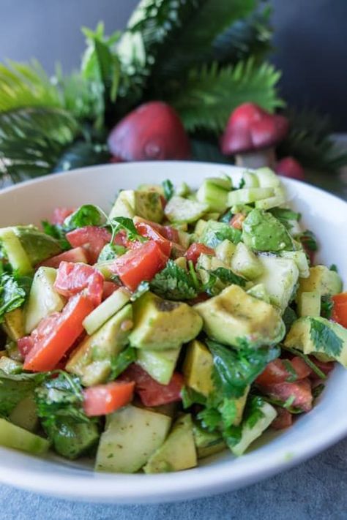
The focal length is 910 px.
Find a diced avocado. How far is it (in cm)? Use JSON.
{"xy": [240, 319], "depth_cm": 29.1}
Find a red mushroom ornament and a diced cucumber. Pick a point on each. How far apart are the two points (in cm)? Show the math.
Red mushroom ornament: pixel (149, 134), depth: about 49.1 cm
Diced cucumber: pixel (130, 439), depth: about 28.6 cm
Offset across the image: about 12.5 cm
Depth offset = 49.1 - 28.6 = 20.5 cm
Distance = sqrt(offset across the image^2 + depth offset^2) = sqrt(12.5^2 + 20.5^2) = 24.0 cm
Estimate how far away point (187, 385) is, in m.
0.29
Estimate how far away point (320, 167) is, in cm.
52.8
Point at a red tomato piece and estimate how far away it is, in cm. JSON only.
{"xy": [57, 334], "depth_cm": 30.1}
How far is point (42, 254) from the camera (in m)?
0.35
